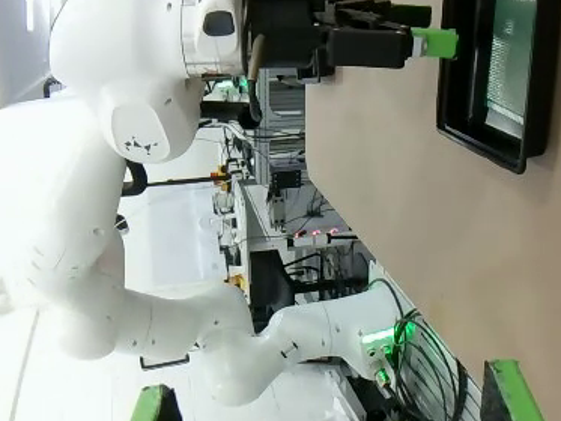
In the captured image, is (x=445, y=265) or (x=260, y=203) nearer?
(x=445, y=265)

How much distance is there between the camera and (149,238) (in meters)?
2.766

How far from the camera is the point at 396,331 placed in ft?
3.236

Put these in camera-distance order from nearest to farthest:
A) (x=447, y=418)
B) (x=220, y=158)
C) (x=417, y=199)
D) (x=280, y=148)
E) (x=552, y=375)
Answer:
(x=552, y=375), (x=417, y=199), (x=447, y=418), (x=280, y=148), (x=220, y=158)

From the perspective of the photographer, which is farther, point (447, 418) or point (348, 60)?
point (447, 418)

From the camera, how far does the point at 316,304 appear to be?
41.55 inches

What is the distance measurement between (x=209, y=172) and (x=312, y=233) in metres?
0.683

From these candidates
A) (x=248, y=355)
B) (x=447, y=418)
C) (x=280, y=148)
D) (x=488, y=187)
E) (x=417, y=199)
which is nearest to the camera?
(x=488, y=187)

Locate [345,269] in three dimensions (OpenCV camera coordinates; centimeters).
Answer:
(41.8, 38.6, 351.1)

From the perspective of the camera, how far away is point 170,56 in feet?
1.387

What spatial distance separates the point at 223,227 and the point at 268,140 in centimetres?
49.7

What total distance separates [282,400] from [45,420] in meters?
1.650

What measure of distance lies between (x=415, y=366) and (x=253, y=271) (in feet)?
6.644

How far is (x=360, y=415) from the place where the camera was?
118.1 cm

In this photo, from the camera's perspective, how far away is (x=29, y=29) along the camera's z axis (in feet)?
14.737

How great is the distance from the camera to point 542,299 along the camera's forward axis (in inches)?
15.32

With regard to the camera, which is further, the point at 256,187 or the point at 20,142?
the point at 20,142

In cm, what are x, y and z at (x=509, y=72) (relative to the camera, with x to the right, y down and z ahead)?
(18.3, -11.5, 40.7)

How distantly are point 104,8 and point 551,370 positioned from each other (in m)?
0.465

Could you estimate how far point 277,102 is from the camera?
8.785ft

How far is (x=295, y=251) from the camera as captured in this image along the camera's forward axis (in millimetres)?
3144

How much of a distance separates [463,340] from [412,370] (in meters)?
0.490

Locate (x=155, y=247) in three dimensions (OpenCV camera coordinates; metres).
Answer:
(-0.641, 0.182, 2.739)
